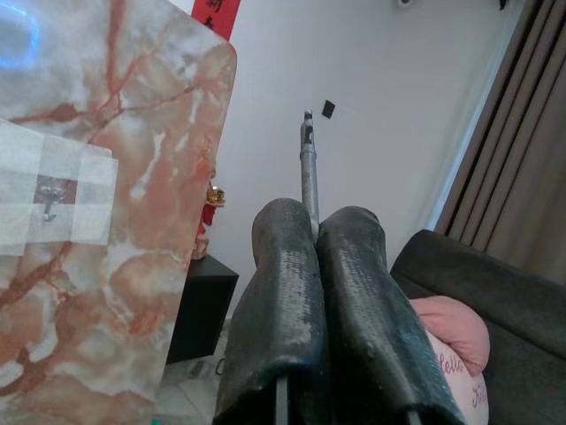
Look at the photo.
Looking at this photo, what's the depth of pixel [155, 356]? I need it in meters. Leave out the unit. 0.441
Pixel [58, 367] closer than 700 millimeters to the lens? Yes
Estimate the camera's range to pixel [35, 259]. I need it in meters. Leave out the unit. 0.311
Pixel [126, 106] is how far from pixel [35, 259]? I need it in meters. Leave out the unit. 0.162
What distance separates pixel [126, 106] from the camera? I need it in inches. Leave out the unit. 13.4
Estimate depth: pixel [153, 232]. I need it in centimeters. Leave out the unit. 39.6
